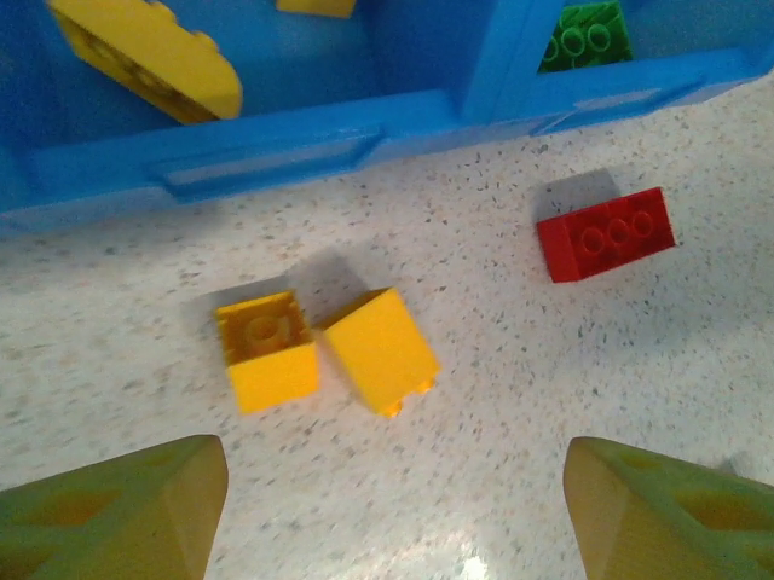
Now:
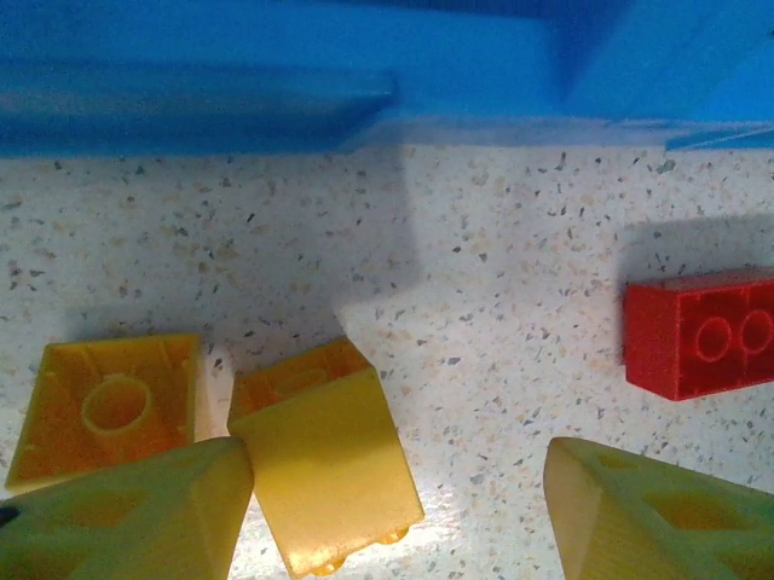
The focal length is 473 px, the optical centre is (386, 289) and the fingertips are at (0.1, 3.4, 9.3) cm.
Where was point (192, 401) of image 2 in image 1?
[303, 319]
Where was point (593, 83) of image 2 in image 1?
[469, 111]
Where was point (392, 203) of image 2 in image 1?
[384, 200]
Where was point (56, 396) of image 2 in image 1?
[229, 331]
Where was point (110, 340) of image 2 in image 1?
[246, 301]
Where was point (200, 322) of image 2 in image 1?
[288, 288]
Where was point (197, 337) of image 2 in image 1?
[293, 291]
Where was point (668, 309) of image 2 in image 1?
[560, 228]
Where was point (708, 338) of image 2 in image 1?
[589, 240]
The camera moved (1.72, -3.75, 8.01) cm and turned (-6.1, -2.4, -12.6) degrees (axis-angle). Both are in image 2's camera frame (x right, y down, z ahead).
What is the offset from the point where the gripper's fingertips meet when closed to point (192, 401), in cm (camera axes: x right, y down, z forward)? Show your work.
In image 1: (303, 319)
Lens distortion: small
Corrected for the turn = (303, 319) rotated by (6.1, 2.4, 12.6) degrees = (324, 252)
Disparity in y = 252 - 401 = -149 px
Pixels from centre = 252 - 289 = -37 px
Depth = (focal length * move down - pixels from centre * move ahead) / disparity = (473 * (-3.75) - (-37) * 8.01) / (-149) = (-1773.75 - (-296.37)) / (-149) = -1477.38 / (-149) = 9.9 cm
Right of the camera = (x - centre x) * depth / focal length = (192 - 386) * 9.9 / 473 = -4.1 cm
Down from the camera = (y - centre y) * depth / focal length = (401 - 289) * 9.9 / 473 = 2.3 cm
From the fingertips = (right, down, depth) - fingertips = (-4.1, 2.3, 9.9) - (0.1, 3.4, 9.3) = (-4.2, -1.1, 0.6) cm
Between the fingers? maybe
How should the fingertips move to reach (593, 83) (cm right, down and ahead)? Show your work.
In image 1: (469, 111)
Lens distortion: small
Corrected for the turn = (469, 111) rotated by (6.1, 2.4, 12.6) degrees = (539, 76)
Disparity in x = 539 - 593 = -54 px
Pixels from centre = 539 - 386 = 153 px
Depth = (focal length * move right - pixels from centre * move ahead) / disparity = (473 * 1.72 - 153 * 8.01) / (-54) = (813.56 - 1225.53) / (-54) = -411.97 / (-54) = 7.6 cm
Right of the camera = (x - centre x) * depth / focal length = (593 - 386) * 7.6 / 473 = 3.3 cm
Down from the camera = (y - centre y) * depth / focal length = (83 - 289) * 7.6 / 473 = -3.3 cm
From the fingertips = (right, down, depth) - fingertips = (3.3, -3.3, 7.6) - (0.1, 3.4, 9.3) = (3.2, -6.7, -1.7) cm
Between the fingers? no
